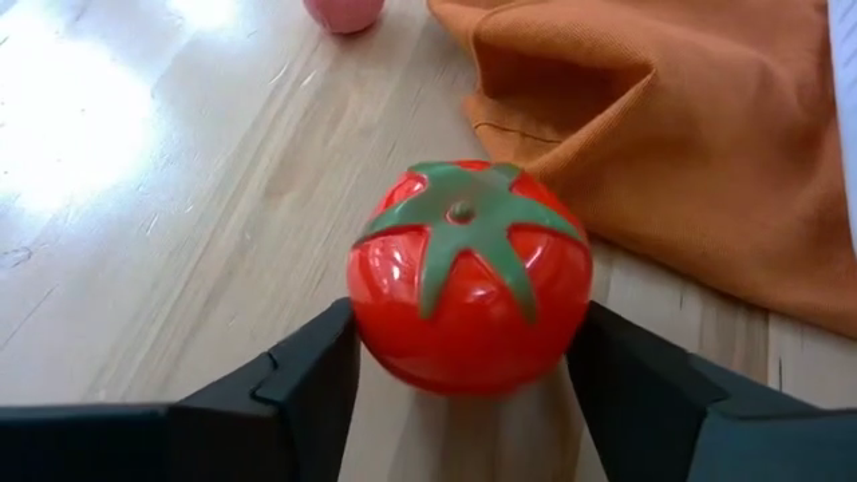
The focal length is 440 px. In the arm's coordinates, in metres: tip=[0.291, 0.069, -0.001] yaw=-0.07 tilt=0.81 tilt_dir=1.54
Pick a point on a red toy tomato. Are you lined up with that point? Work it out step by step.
Red toy tomato: at (472, 260)
Where the gripper would land, going straight down: (471, 320)
Offset right in the picture ≈ -0.001 m
Offset up in the picture ≈ 0.001 m
Picture right, in the arm's axes = (cos(yaw), sin(yaw)) = (cos(-0.07), sin(-0.07)) = (0.998, -0.070)
Picture up, in the arm's axes = (-sin(yaw), cos(yaw)) = (0.070, 0.998)
Move = offset right × picture right + offset up × picture up = -0.001 × (0.998, -0.070) + 0.001 × (0.070, 0.998) = (-0.001, 0.001) m
New position = tip + move = (0.291, 0.069) + (-0.001, 0.001) = (0.290, 0.070) m
Length of the move = √((-0.001)² + 0.001²) = 0.001 m
Lined up (within 0.02 m)? 0.001 < 0.02, so yes
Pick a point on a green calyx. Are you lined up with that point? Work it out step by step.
Green calyx: at (469, 208)
Where the gripper would land, going straight down: (471, 320)
Offset right in the picture ≈ -0.001 m
Offset up in the picture ≈ 0.012 m
Picture right, in the arm's axes = (cos(yaw), sin(yaw)) = (cos(-0.07), sin(-0.07)) = (0.998, -0.070)
Picture up, in the arm's axes = (-sin(yaw), cos(yaw)) = (0.070, 0.998)
Move = offset right × picture right + offset up × picture up = -0.001 × (0.998, -0.070) + 0.012 × (0.070, 0.998) = (0.000, 0.012) m
New position = tip + move = (0.291, 0.069) + (0.000, 0.012) = (0.291, 0.081) m
Length of the move = √(0.000² + 0.012²) = 0.012 m
Lined up (within 0.02 m)? 0.012 < 0.02, so yes
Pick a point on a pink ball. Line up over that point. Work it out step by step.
Pink ball: at (350, 22)
Where the gripper would land, going straight down: (471, 320)
Offset right in the picture ≈ -0.041 m
Offset up in the picture ≈ 0.116 m
Picture right, in the arm's axes = (cos(yaw), sin(yaw)) = (cos(-0.07), sin(-0.07)) = (0.998, -0.070)
Picture up, in the arm's axes = (-sin(yaw), cos(yaw)) = (0.070, 0.998)
Move = offset right × picture right + offset up × picture up = -0.041 × (0.998, -0.070) + 0.116 × (0.070, 0.998) = (-0.033, 0.119) m
New position = tip + move = (0.291, 0.069) + (-0.033, 0.119) = (0.258, 0.188) m
Length of the move = √((-0.033)² + 0.119²) = 0.123 m
Lined up already (within 0.02 m)? 0.123 ≥ 0.02, so no
